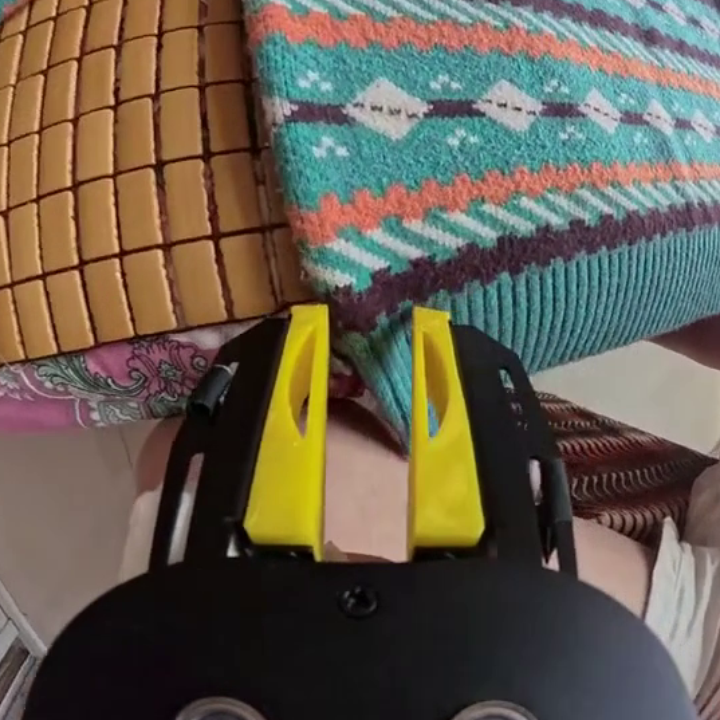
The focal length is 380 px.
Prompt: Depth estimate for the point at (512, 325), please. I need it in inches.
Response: Around 7.8in

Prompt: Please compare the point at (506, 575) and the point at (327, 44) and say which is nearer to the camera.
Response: The point at (506, 575)

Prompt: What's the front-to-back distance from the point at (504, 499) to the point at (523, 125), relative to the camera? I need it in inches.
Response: Around 4.1in

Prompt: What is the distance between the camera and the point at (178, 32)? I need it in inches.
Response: Around 5.7in

